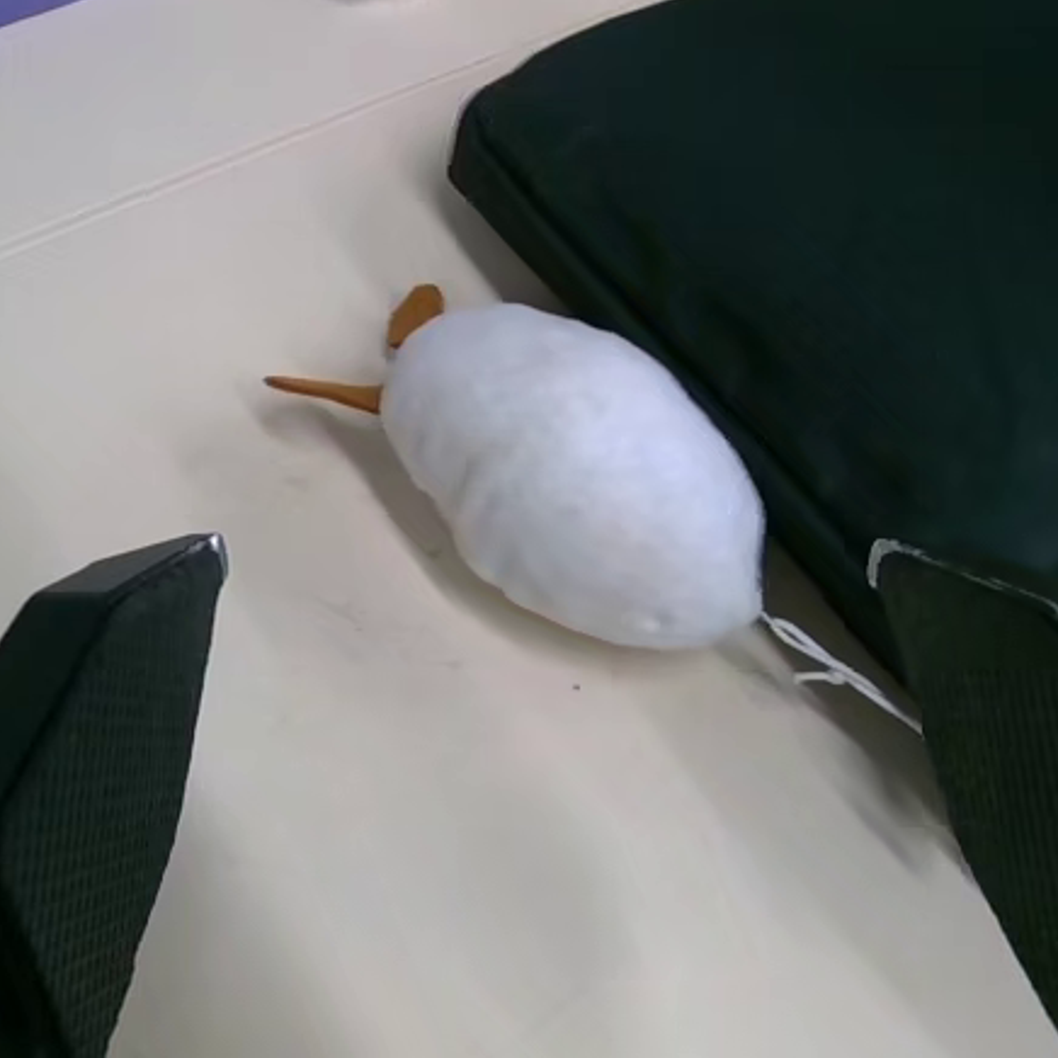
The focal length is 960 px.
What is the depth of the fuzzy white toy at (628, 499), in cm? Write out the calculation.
True size ≈ 5.5 cm
Endpoints: (530, 608), (705, 416)
Size in the image = √((705 - 530)² + (608 - 416)²) = 260 px
Depth = focal length · true size / size in the image = 960 · 5.5 / 260 = 20.3 cm
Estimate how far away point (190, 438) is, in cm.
24.2
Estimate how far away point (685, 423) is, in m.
0.199
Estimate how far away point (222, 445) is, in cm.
24.1
